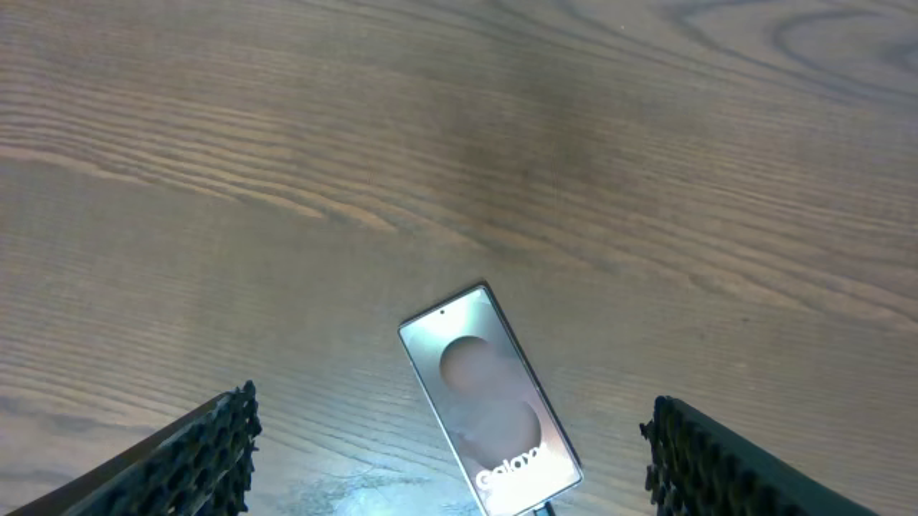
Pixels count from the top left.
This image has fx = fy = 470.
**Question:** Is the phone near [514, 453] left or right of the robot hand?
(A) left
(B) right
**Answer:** (B) right

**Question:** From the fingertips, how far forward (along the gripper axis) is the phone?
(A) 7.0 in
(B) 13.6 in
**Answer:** (A) 7.0 in

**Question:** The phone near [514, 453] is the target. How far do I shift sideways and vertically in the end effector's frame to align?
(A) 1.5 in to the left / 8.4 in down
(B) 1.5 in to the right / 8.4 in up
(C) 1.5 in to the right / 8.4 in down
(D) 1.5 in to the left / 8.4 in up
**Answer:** (C) 1.5 in to the right / 8.4 in down

